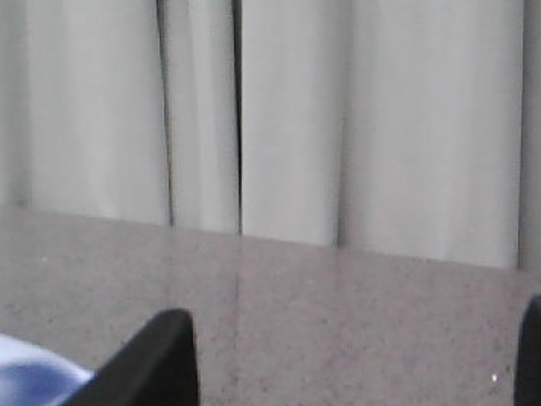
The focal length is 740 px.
The distance from the camera to the point at (25, 266) comes out to 0.646 m.
The distance from the camera to the point at (239, 34) comes out to 0.696 m.
Measured from the camera, the point at (272, 72) is 0.675 m away.
Between the point at (335, 155) and the point at (211, 309), the one closer to the camera is the point at (211, 309).
The camera is separated from the point at (69, 17) by 0.757 m.
The depth of the point at (379, 117) is 0.679 m.
